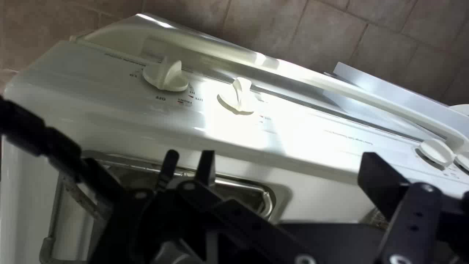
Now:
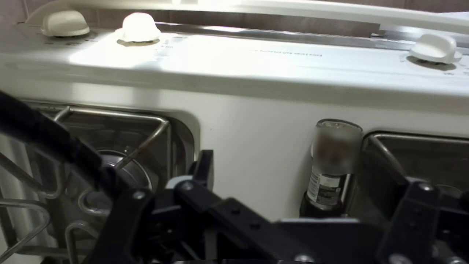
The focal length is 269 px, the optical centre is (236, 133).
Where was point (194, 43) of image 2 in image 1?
[281, 115]
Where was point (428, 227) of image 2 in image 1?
on the gripper
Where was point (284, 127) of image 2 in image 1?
[350, 204]
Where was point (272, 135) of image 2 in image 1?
[340, 209]
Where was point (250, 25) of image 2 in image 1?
[302, 91]
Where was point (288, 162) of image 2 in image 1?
hidden
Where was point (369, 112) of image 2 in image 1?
hidden
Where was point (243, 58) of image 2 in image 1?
[327, 142]
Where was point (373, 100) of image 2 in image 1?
hidden
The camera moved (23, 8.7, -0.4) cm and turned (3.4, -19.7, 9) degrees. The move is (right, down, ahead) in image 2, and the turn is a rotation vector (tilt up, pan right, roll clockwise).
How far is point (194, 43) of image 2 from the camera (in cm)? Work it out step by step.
Same point in image 1: (281, 115)
Lens distortion: small
Without the rotation = (281, 115) rotated by (-3.4, 19.7, -9) degrees = (383, 114)
Parallax in x = 383 - 194 = 189 px
Pixels from centre = 383 - 236 = 147 px
Depth = (focal length * move right - pixels from centre * move ahead) / parallax = (269 * 23 - 147 * (-0.4)) / 189 = (6187 - (-58.8)) / 189 = 6245.8 / 189 = 33.0 cm
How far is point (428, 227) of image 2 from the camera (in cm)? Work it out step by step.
Same point in image 1: it moves with the camera, so can't triangulate
Depth ≈ 8.5 cm
